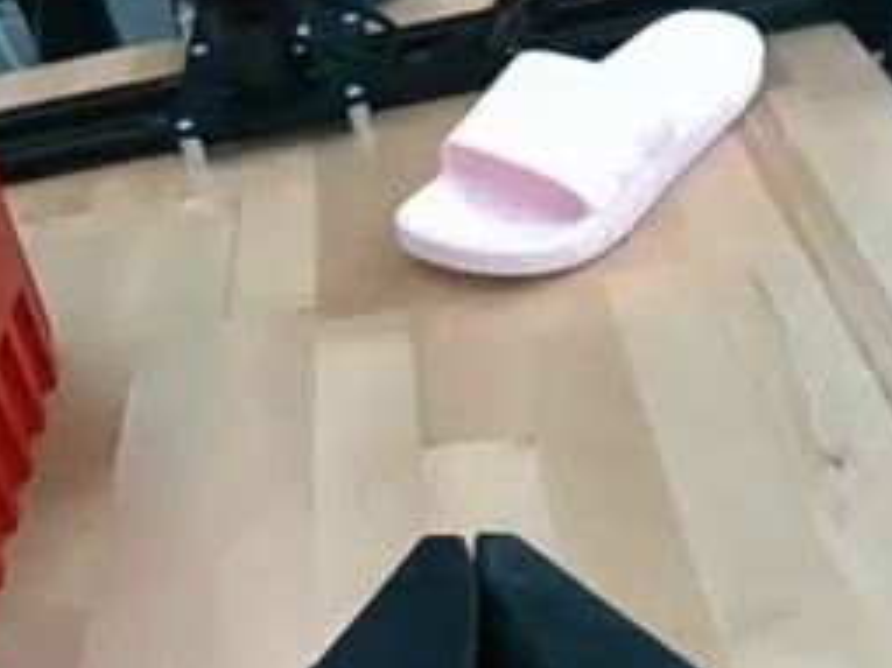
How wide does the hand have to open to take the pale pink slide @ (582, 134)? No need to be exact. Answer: 0.10 m.
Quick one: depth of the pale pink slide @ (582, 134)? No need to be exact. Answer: 0.57 m.
